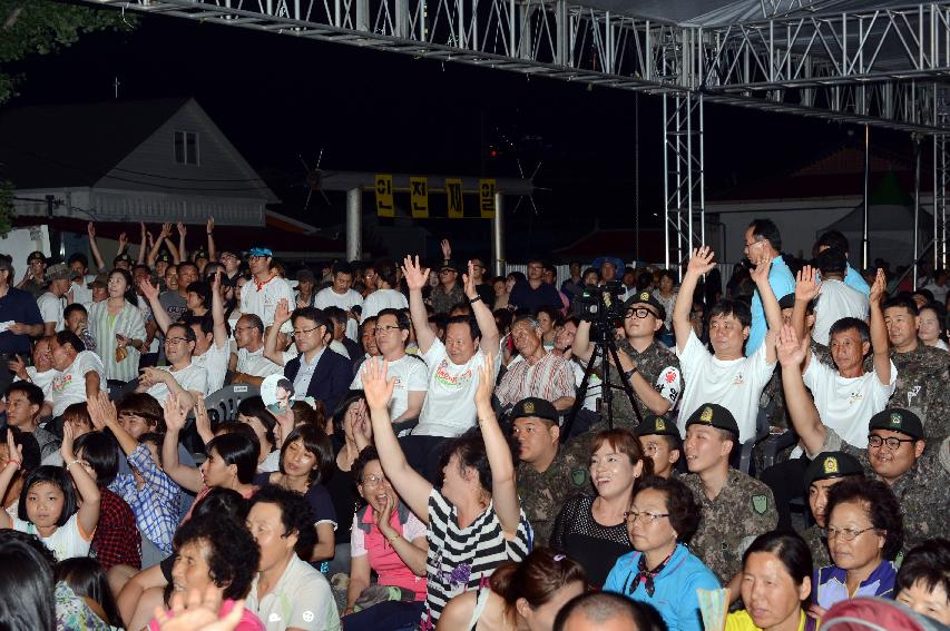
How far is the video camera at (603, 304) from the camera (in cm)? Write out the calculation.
Opposite edges: (575, 303), (623, 303)
True span ≈ 29.2 cm
Span in pixels = 623 - 575 = 48 px
Focal length ≈ 1220 px
Depth = focal length * true span / span in pixels = 1220 * 29.2 / 48 = 742.2 cm
